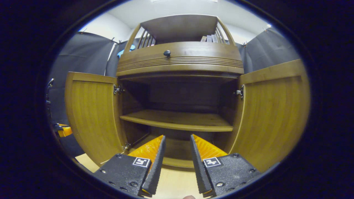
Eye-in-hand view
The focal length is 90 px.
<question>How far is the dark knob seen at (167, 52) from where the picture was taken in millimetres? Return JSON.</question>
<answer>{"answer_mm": 268}</answer>
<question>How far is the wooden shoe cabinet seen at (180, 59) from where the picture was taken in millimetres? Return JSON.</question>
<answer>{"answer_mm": 277}</answer>
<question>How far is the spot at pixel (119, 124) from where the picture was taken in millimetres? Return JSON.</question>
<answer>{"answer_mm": 372}</answer>
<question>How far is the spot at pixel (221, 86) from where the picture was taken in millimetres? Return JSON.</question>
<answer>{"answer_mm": 498}</answer>
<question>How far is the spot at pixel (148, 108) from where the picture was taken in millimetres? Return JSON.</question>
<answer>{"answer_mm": 641}</answer>
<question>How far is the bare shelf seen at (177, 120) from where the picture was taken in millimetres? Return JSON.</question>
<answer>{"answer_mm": 396}</answer>
